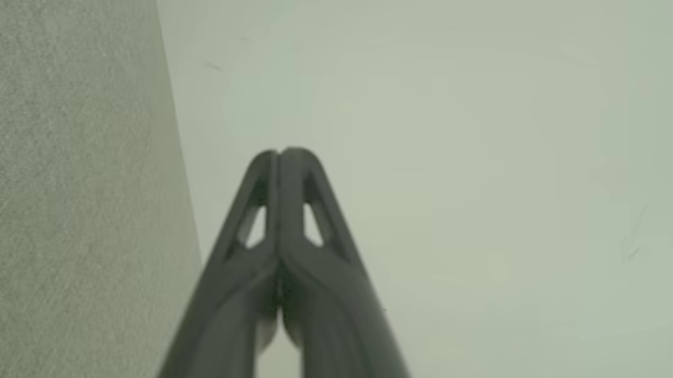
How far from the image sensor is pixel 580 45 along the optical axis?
0.604m

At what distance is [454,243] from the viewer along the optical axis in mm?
721

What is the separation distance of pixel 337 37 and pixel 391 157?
5.91 inches

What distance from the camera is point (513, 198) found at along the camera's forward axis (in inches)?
27.50

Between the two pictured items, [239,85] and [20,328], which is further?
[239,85]

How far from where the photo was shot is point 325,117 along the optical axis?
0.641 metres

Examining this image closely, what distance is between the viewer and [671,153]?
0.668m

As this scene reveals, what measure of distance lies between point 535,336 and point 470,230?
20.0 cm

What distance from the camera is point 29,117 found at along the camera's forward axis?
0.248 metres

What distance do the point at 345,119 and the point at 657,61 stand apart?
0.312m

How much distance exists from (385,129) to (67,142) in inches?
16.02

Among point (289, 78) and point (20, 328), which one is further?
point (289, 78)

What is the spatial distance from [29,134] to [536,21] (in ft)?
1.624

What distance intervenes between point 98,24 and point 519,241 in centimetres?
55.1

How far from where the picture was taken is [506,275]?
75.8cm

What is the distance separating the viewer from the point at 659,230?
72.2cm

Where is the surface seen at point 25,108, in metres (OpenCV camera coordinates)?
(-0.135, -0.035, 0.245)

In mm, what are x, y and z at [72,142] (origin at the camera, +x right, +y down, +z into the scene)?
(-139, -25, 301)

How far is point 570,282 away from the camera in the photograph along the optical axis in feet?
2.516

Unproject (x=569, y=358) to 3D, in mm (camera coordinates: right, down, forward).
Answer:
(303, 222, 832)
